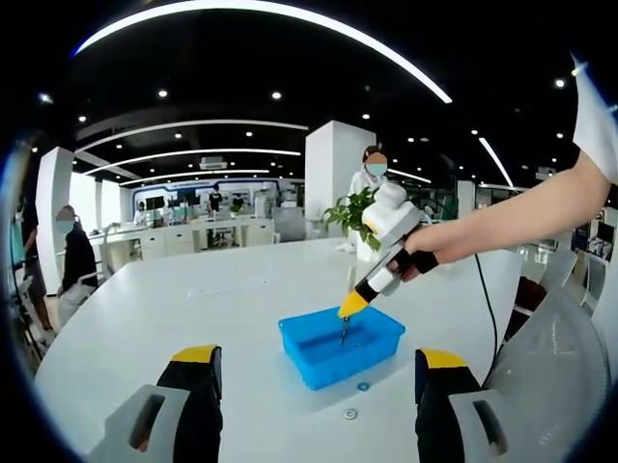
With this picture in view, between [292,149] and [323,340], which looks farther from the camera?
[292,149]

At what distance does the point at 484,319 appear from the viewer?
0.349 meters

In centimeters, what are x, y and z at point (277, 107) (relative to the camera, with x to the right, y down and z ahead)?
(-67.4, -229.3, 260.0)

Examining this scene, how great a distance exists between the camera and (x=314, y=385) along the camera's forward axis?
223 mm

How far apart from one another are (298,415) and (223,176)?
5.386 metres

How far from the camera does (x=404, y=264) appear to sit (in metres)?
0.258

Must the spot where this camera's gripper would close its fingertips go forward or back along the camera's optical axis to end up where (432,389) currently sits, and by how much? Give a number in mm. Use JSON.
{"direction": "back", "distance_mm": 53}

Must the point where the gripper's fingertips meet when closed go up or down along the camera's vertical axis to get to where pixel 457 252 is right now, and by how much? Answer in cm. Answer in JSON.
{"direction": "up", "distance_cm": 5.8}

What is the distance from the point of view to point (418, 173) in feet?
14.606

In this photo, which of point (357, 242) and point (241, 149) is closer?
point (357, 242)

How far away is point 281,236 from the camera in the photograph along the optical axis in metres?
2.645

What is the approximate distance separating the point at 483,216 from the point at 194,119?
12.945ft

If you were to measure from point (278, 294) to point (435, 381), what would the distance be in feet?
1.620

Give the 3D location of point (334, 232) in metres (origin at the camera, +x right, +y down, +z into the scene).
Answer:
(0.189, -0.239, 2.622)

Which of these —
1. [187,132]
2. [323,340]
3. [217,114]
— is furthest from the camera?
[187,132]

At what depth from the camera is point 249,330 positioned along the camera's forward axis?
0.363 metres

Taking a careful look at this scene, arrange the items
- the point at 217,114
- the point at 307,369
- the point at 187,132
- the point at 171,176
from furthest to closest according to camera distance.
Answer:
the point at 171,176, the point at 187,132, the point at 217,114, the point at 307,369

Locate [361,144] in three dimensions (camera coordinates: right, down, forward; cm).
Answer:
(70.2, -180.9, 304.4)

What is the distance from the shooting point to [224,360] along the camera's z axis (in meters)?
0.271

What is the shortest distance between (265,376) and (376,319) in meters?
0.211

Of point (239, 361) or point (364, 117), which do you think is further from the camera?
point (364, 117)

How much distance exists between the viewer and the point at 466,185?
445.9cm

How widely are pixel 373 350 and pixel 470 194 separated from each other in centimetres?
612.8

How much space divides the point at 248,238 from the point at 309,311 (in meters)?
2.542

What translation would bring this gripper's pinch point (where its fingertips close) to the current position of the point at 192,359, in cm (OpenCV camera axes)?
(-6.8, -0.4, -3.8)

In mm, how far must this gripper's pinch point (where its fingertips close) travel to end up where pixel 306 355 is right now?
214

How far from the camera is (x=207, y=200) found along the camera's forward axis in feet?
14.469
